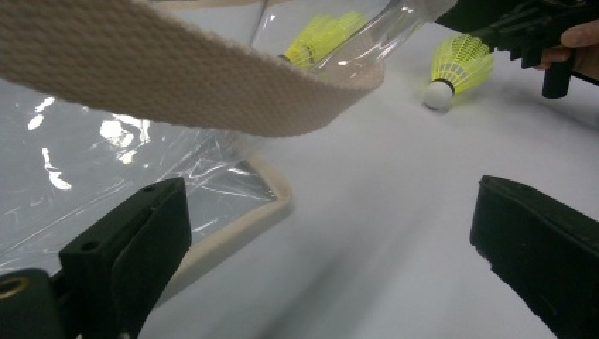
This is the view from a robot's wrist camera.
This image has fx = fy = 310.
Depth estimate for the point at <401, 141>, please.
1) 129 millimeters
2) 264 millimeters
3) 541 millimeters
2)
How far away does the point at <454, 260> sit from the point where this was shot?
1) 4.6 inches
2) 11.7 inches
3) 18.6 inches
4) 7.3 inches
4)
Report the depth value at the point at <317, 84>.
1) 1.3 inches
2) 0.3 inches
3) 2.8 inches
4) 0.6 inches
3)
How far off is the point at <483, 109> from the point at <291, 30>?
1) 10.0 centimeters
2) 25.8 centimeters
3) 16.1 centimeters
2)
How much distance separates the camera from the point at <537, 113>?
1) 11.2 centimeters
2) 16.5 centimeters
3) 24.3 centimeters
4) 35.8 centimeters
4)
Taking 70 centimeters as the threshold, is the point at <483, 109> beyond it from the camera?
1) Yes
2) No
2)
